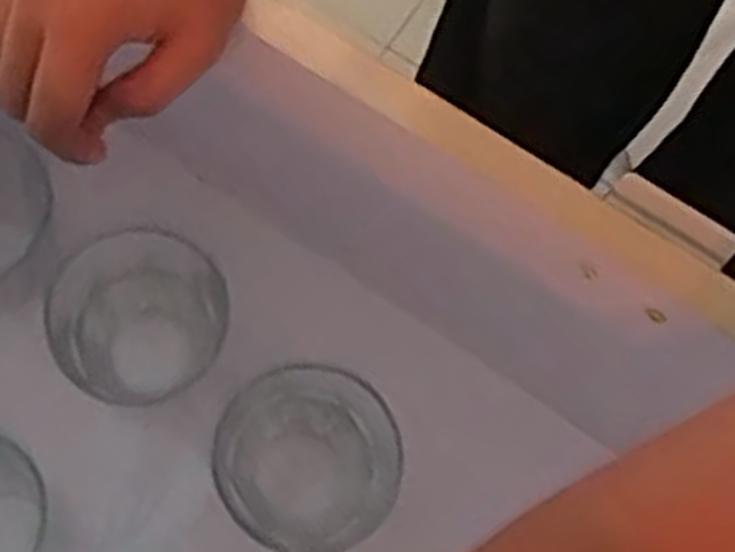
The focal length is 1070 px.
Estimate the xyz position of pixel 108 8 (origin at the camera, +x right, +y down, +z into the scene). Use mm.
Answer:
(-93, -96, 377)

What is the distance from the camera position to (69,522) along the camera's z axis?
1.799ft

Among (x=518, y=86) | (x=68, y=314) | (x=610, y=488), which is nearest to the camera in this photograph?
(x=610, y=488)

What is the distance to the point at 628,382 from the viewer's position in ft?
1.843

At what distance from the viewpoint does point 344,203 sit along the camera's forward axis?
62.9 cm

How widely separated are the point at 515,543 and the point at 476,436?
0.192 m

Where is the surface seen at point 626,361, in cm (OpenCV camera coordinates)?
(13.3, 4.4, 56.8)

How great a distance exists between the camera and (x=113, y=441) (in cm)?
56.3

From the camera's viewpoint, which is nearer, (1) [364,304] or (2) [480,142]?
(2) [480,142]

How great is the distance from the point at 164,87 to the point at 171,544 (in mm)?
261

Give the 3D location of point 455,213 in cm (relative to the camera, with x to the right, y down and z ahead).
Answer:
(4.1, -3.0, 50.8)

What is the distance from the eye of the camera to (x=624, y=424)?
1.805 ft

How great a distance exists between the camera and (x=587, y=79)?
2.493 ft

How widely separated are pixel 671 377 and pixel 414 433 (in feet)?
0.435

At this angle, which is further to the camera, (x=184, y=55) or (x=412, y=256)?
(x=412, y=256)

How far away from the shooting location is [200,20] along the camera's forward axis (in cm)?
40.1

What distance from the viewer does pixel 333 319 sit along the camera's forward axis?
0.596 m

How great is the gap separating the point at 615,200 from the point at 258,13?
0.159m

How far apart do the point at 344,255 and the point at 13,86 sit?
0.255 metres

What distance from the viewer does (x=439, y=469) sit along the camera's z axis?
1.833 feet

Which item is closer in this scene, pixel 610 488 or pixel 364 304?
pixel 610 488

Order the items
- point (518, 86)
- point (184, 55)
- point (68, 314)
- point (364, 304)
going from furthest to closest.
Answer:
point (518, 86), point (364, 304), point (68, 314), point (184, 55)

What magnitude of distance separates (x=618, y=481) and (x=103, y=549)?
0.991ft
